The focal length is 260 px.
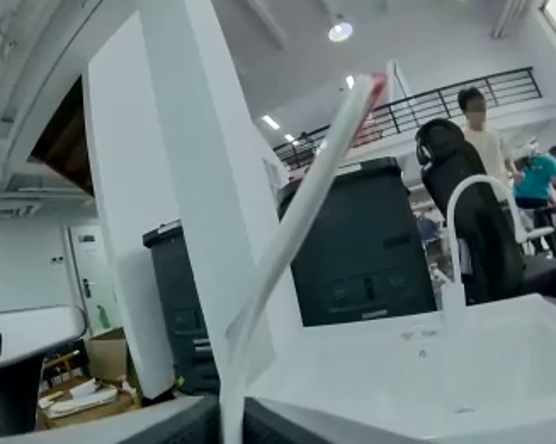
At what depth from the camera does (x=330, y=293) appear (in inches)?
38.60

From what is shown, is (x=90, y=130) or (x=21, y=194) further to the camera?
(x=21, y=194)

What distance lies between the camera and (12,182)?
212.3 cm

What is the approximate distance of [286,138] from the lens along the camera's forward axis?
7.012 metres

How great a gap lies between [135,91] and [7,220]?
2950 millimetres

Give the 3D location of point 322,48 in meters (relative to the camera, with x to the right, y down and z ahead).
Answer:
(1.078, -3.869, 5.423)

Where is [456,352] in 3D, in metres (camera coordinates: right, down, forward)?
(0.380, 0.249, 0.448)

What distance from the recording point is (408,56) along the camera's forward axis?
5482 mm

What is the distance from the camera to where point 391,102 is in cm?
599.4

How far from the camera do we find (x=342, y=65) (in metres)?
5.691

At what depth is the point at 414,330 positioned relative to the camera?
1.981 feet

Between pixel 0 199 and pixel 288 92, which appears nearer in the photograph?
pixel 0 199

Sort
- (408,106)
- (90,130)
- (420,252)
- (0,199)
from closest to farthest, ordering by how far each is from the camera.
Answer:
(420,252) < (90,130) < (0,199) < (408,106)

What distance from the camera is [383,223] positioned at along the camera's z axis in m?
0.991

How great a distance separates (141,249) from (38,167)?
2123 millimetres

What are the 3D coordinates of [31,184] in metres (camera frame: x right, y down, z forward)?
(-3.021, -0.614, 2.354)

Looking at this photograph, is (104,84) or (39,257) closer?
(104,84)

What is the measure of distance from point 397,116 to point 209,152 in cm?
633.8

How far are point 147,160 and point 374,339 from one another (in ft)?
5.248

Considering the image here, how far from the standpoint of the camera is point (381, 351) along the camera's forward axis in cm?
55.8

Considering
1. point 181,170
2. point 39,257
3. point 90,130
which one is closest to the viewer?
point 181,170

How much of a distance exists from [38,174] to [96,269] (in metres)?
1.797

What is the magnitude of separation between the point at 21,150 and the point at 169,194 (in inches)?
69.78
